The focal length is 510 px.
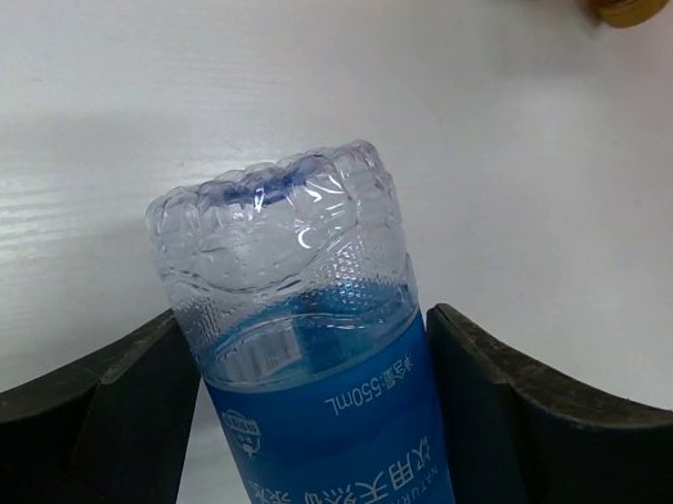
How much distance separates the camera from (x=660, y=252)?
34.4 centimetres

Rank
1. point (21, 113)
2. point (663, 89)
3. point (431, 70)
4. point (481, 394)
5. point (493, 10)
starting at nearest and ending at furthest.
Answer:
point (481, 394)
point (21, 113)
point (431, 70)
point (493, 10)
point (663, 89)

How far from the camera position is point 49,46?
0.588 feet

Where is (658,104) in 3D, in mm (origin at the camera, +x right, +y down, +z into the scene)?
(224, -103, 347)

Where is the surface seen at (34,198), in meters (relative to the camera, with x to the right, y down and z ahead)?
(-0.106, -0.019, 0.176)

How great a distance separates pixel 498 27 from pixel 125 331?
24.7 cm

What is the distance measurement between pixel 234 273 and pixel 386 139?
152mm

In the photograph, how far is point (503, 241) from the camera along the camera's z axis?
0.906 ft

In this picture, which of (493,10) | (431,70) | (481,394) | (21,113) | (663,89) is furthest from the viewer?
(663,89)

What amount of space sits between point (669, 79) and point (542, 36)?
0.130 m

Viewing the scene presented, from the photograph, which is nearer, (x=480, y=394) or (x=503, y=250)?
(x=480, y=394)

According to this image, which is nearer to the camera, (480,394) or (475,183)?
(480,394)

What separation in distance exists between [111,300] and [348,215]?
0.377 ft

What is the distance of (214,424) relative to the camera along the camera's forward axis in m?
0.202

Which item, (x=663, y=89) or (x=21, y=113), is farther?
(x=663, y=89)

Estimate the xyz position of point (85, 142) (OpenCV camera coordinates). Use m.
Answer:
(-0.092, -0.040, 0.184)

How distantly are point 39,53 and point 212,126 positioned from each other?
64 mm

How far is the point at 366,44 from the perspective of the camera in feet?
0.786

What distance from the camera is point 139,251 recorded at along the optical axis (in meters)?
0.191

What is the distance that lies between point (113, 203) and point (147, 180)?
0.015m

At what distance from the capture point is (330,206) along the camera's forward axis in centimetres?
11.4

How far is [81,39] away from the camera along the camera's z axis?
18.4cm

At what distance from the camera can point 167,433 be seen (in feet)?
0.379
